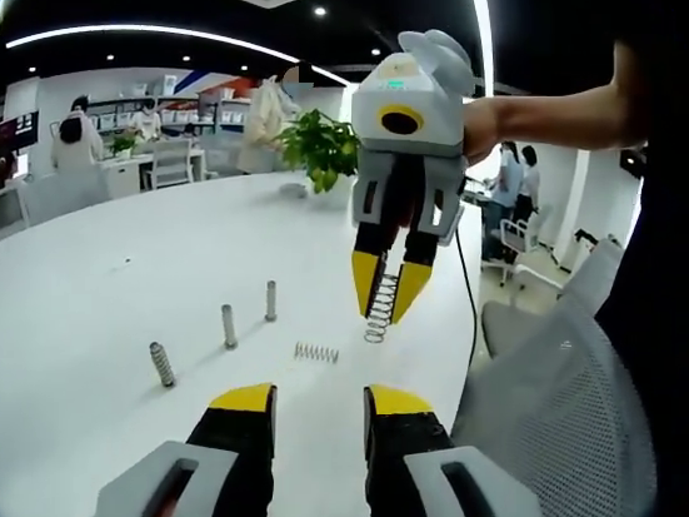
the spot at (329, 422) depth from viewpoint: 22.0 cm
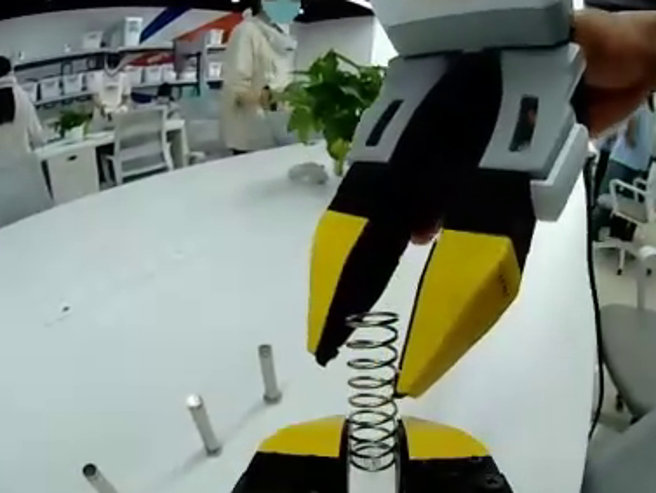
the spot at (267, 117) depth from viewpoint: 162.2 cm
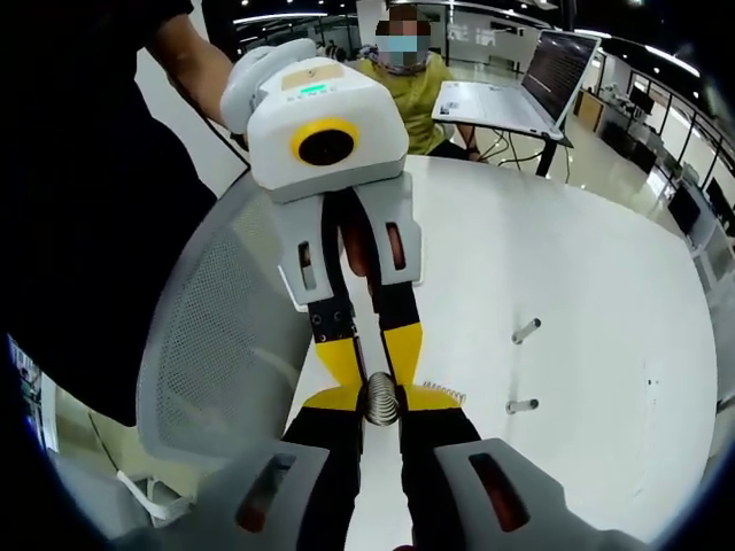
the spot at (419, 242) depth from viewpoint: 13.0 cm
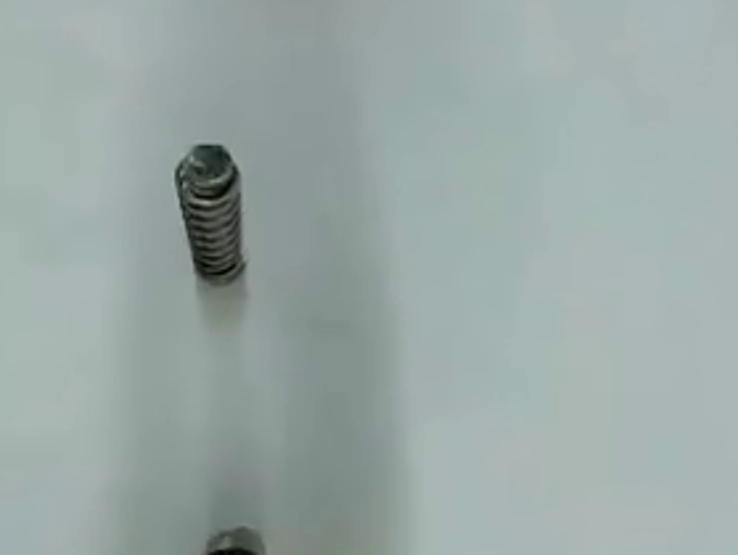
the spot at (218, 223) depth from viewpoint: 13.9 cm
